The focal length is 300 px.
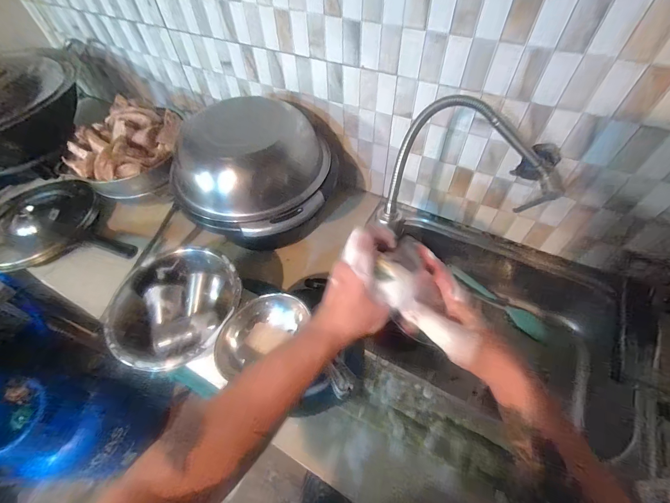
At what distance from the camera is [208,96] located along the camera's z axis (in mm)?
834

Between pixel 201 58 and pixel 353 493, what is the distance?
0.955m

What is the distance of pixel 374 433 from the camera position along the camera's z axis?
49.4 centimetres

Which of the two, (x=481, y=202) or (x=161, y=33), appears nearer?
(x=481, y=202)

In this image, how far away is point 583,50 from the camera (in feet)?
1.350

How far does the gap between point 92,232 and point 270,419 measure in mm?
736

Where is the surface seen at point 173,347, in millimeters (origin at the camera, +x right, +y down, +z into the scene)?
(-273, 162, 514)

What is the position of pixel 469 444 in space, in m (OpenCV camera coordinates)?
(0.204, 0.293, 0.462)

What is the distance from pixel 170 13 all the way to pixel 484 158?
76.2cm

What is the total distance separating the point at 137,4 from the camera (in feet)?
2.311

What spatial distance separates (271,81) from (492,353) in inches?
27.38

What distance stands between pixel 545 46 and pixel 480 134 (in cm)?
15.5

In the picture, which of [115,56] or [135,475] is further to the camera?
[115,56]

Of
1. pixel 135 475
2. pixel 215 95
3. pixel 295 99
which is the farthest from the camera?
pixel 215 95

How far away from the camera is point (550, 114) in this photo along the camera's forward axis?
0.484 meters

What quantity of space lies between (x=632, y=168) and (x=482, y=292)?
384 mm

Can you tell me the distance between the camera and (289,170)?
0.616m

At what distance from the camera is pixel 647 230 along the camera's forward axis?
1.772 feet

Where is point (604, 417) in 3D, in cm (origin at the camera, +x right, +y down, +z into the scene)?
(48.0, 29.6, 54.2)

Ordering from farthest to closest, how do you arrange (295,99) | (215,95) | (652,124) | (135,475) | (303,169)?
(215,95) → (295,99) → (303,169) → (652,124) → (135,475)

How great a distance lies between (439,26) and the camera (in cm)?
47.4

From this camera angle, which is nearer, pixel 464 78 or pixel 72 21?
pixel 464 78

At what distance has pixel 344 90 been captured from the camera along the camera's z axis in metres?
0.631
